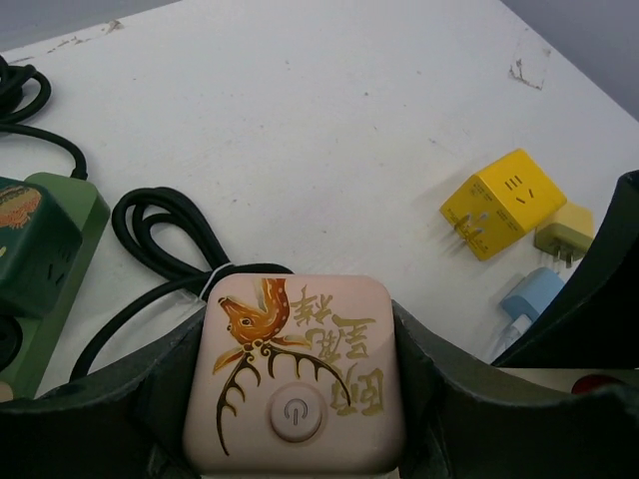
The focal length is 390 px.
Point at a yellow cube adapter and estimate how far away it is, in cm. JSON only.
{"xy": [509, 197], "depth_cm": 28.9}
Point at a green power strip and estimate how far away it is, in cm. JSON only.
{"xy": [78, 199], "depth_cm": 24.8}
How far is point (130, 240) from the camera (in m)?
0.262
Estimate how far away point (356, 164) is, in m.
0.345
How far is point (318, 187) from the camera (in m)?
0.326
